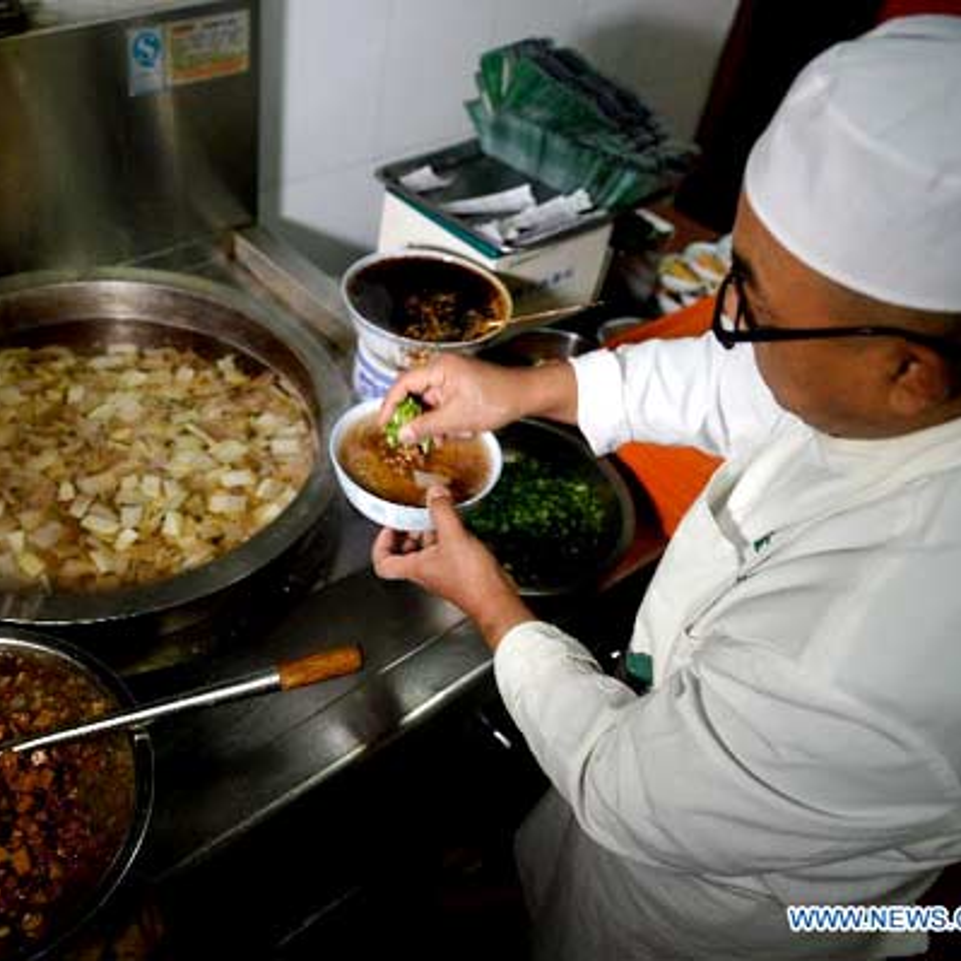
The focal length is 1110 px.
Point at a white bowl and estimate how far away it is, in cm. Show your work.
Pixel: (398, 509)
Edge pixels: (328, 456), (487, 494)
Size in pixels = sqrt((487 - 328)^2 + (494 - 456)^2) = 163 px
Physical size: about 15.6 cm
Distance from the camera = focal length * physical size / size in pixels = 1110 * 15.6 / 163 = 106.2 cm
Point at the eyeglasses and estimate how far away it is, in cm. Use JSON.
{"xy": [798, 333], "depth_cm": 72.2}
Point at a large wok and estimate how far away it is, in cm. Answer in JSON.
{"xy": [71, 323], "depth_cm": 133.8}
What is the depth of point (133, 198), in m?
1.405
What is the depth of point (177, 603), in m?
0.957
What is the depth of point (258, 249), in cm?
149.9
